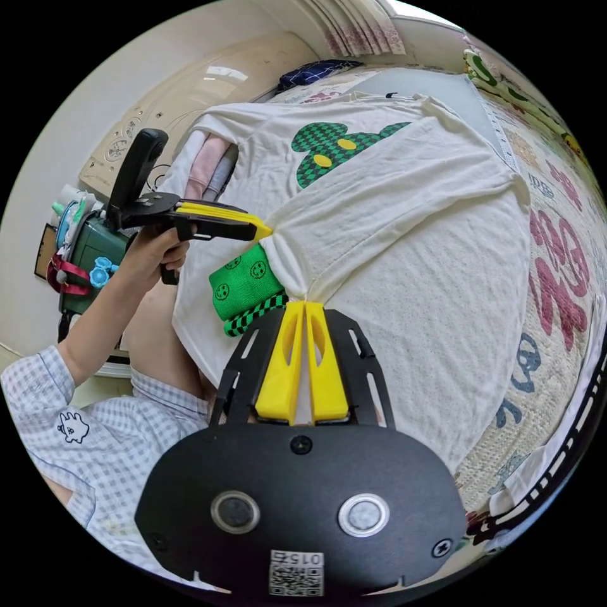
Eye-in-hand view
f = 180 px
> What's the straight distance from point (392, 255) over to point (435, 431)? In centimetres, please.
Roughly 24.5 centimeters
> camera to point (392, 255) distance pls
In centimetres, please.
Roughly 22.5 centimeters
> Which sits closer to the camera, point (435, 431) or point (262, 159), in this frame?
Point (435, 431)
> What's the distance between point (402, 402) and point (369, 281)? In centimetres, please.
Roughly 16.5 centimeters
